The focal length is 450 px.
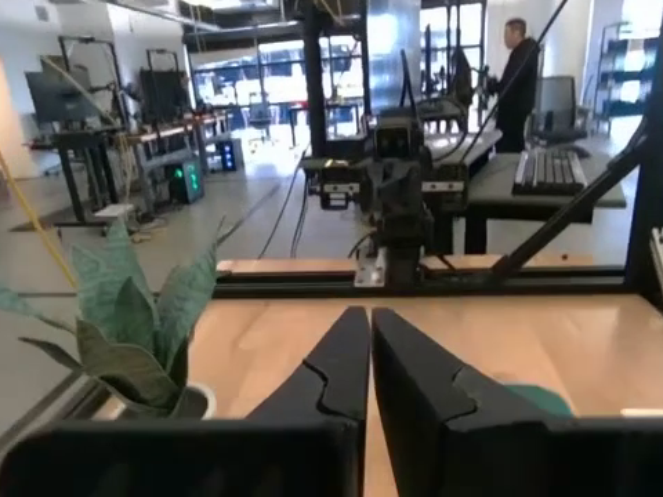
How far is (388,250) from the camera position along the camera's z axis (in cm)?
74.5

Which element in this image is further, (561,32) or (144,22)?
(144,22)

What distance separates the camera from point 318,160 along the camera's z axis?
1.247 m

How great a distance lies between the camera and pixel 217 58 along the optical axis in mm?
4939

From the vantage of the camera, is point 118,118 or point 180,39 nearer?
point 118,118

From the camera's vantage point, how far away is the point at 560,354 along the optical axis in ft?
1.820

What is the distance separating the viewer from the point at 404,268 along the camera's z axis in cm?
73.5

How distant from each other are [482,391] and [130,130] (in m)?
4.915

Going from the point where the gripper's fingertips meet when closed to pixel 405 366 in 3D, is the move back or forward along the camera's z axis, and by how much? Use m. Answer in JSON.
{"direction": "back", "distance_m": 0.034}

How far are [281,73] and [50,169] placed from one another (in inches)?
107.24

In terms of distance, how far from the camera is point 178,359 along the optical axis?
14.33 inches

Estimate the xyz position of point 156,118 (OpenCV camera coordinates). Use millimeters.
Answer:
(-1805, -1348, 4611)

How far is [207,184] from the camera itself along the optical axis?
5275 mm

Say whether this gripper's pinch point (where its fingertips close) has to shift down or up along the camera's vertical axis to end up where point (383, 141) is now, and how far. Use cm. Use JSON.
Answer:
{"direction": "up", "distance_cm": 15.5}

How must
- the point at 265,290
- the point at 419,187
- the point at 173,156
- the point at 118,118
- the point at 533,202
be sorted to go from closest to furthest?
the point at 419,187
the point at 265,290
the point at 533,202
the point at 118,118
the point at 173,156

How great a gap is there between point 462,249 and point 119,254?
0.915 m

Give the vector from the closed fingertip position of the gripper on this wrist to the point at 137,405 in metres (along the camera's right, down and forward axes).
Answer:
(-0.165, 0.105, 0.245)

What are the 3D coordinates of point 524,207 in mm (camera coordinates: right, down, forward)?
(431, -91, 998)

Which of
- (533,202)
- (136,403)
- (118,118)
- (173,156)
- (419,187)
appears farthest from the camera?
(173,156)

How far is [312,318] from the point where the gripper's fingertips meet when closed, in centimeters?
59.0

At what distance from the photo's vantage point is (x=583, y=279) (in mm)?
713

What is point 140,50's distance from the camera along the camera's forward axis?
4.882 m

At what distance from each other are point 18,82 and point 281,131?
282.7cm

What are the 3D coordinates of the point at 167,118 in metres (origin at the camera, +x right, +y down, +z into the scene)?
(-1.731, -1.380, 4.721)

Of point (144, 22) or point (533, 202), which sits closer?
point (533, 202)

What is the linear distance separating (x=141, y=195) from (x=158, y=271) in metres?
1.768

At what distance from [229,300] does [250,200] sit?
12.457ft
